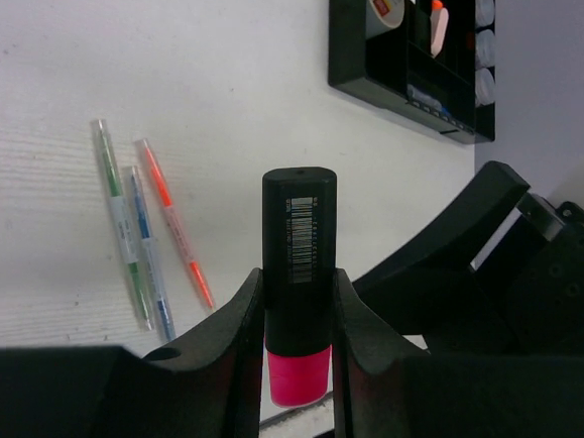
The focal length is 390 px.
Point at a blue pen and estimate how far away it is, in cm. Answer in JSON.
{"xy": [152, 258], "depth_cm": 29.1}
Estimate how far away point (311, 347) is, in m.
0.14
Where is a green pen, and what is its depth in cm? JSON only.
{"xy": [121, 213], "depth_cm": 27.4}
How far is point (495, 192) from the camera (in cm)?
16.3
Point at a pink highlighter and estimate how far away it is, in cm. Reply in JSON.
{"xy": [300, 196], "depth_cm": 12.3}
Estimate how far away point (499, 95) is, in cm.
74.2
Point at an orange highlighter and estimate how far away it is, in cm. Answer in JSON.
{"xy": [143, 147], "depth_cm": 28.8}
